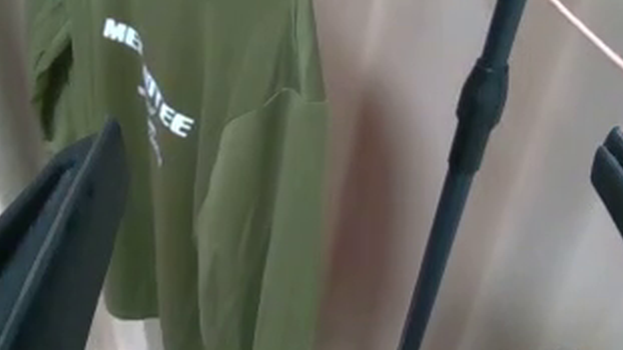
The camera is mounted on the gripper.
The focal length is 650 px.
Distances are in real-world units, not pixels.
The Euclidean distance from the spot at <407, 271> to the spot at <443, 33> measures 371 mm.
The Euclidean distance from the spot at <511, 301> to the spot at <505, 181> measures 210 mm.
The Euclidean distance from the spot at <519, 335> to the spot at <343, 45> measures 529 mm.
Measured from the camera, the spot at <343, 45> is 694 mm away.
